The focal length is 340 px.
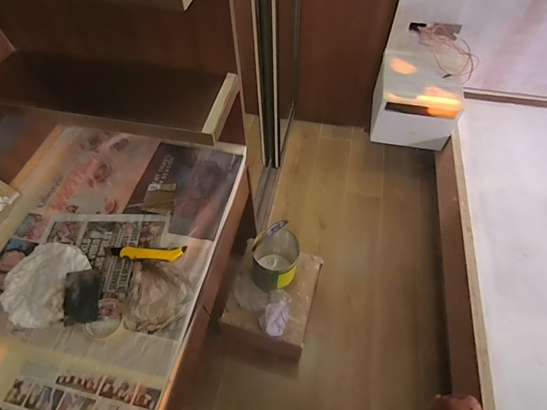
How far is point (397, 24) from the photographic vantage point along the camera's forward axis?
5.101ft

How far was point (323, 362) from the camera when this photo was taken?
1.397 m

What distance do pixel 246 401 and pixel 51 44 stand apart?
4.514ft

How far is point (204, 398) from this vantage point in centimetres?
129.8

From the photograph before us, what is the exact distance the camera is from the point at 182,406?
48.24 inches

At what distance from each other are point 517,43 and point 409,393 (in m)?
1.532

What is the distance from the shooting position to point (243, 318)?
1204mm

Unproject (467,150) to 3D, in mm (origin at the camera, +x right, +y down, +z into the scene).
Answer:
(865, -243, 1511)

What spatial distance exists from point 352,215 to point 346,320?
21.67 inches

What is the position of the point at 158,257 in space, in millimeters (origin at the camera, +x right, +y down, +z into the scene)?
(-268, 124, 794)

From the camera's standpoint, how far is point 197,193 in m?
0.898

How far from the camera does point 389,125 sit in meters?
1.533

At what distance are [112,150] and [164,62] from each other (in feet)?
1.091

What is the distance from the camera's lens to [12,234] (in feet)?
2.760

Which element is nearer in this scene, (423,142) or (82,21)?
(82,21)

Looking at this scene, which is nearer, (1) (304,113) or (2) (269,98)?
(2) (269,98)

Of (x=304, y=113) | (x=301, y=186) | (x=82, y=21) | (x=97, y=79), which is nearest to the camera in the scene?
(x=82, y=21)

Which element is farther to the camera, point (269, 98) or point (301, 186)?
point (301, 186)

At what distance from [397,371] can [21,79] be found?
1.550 meters

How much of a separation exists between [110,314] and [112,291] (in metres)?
0.052

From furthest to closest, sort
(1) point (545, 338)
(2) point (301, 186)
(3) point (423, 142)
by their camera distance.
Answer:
(2) point (301, 186) → (3) point (423, 142) → (1) point (545, 338)

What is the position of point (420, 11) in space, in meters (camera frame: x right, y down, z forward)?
(0.646, -0.850, 1.488)

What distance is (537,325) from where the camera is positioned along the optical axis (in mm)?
1194
